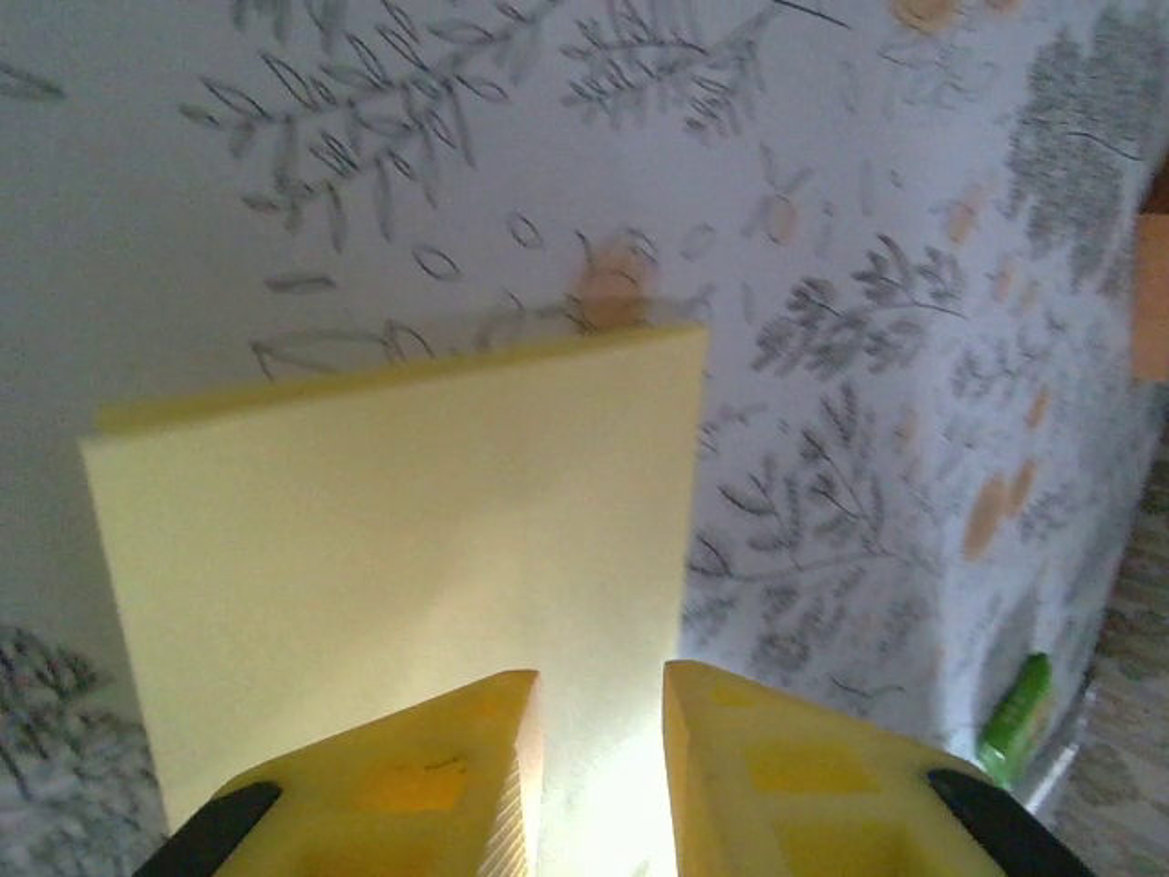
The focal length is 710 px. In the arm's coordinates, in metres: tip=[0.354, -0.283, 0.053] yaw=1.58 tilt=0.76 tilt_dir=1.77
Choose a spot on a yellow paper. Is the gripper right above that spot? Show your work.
Yellow paper: pixel (338, 549)
Going straight down, the gripper lands at: (474, 611)
Offset right in the image ≈ -0.021 m
Offset up in the image ≈ 0.019 m
Image right, in the arm's axes = (cos(yaw), sin(yaw)) = (cos(1.58), sin(1.58)) = (-0.009, 1.000)
Image up, in the arm's axes = (-sin(yaw), cos(yaw)) = (-1.000, -0.009)
Move = offset right * image right + offset up * image up = -0.021 * (-0.009, 1.000) + 0.019 * (-1.000, -0.009) = (-0.019, -0.021) m
Target = tip + move = (0.354, -0.283) + (-0.019, -0.021) = (0.335, -0.304) m
Distance to move = sqrt((-0.019)^2 + (-0.021)^2) = 0.028 m
Lined up (within 0.02 m)? 0.028 >= 0.02, so no
